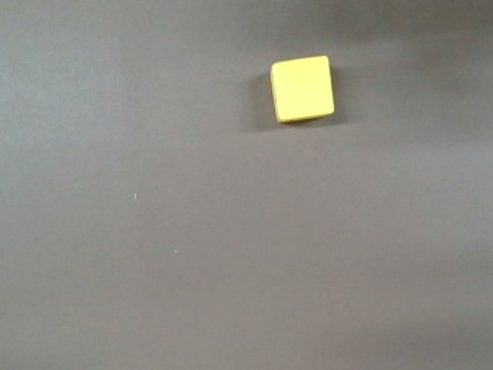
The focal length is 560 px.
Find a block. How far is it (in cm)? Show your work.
Location: (303, 91)
Endpoints: (298, 58), (306, 119)
Size in pixels = √((306 - 298)² + (119 - 58)²) = 62 px
Actual size ≈ 5.2 cm
Depth = focal length · actual size / size in pixels = 560 · 5.2 / 62 = 47.0 cm
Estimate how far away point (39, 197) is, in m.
0.553
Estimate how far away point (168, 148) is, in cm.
54.4
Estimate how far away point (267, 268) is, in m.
0.568
